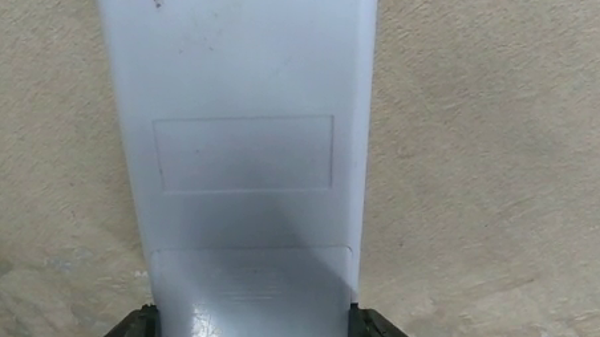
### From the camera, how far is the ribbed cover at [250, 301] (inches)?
approx. 5.6 in

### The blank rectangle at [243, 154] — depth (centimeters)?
approx. 12.2 cm

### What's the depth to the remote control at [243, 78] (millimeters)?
approx. 113 mm

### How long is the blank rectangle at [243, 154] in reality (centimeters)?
approx. 3.7 cm

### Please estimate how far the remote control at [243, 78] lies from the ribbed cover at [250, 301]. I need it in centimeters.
approx. 5.6 cm

